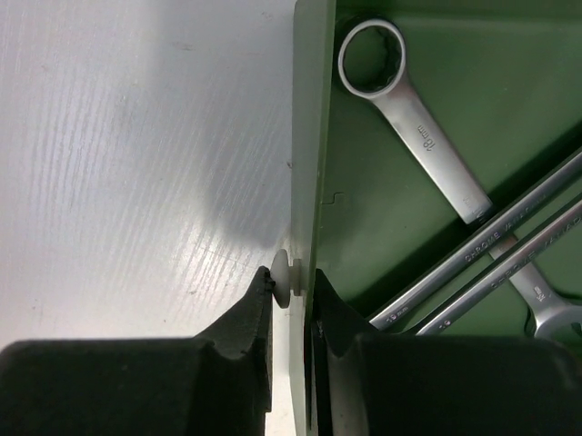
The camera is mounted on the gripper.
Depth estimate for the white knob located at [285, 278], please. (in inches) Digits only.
5

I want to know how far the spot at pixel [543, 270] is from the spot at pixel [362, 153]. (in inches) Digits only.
5

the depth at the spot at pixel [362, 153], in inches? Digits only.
6

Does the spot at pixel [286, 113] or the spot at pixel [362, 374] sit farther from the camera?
spot at pixel [286, 113]

